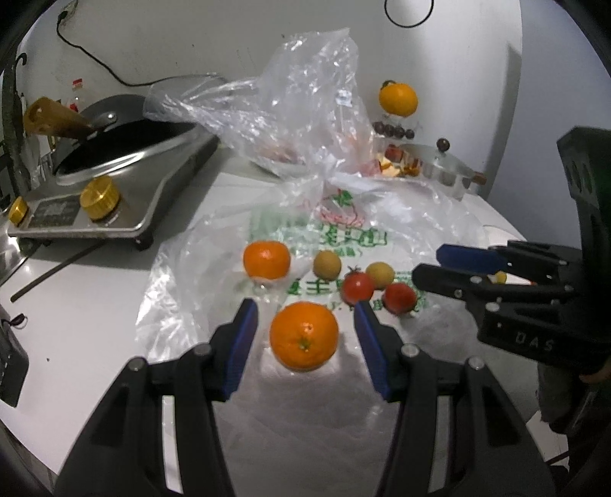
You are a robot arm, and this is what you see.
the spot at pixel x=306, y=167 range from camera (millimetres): 326
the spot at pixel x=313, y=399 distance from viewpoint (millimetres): 128
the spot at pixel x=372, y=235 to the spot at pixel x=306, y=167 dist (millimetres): 140
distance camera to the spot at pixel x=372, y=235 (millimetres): 272
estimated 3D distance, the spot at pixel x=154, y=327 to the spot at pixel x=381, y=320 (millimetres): 179
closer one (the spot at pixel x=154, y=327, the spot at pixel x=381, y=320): spot at pixel x=154, y=327
